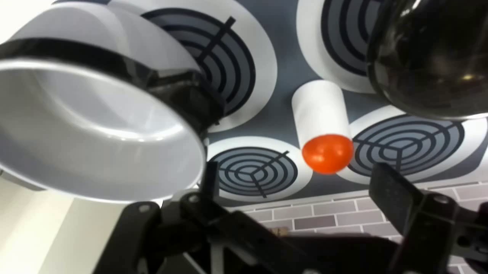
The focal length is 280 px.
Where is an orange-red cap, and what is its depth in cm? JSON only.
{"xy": [327, 152], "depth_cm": 15.9}
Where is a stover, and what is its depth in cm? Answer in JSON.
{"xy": [286, 72], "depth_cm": 18.1}
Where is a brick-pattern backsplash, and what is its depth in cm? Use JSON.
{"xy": [324, 216], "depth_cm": 29.7}
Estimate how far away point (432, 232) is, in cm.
8.9
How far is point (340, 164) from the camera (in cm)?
16.2
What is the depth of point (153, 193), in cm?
20.8
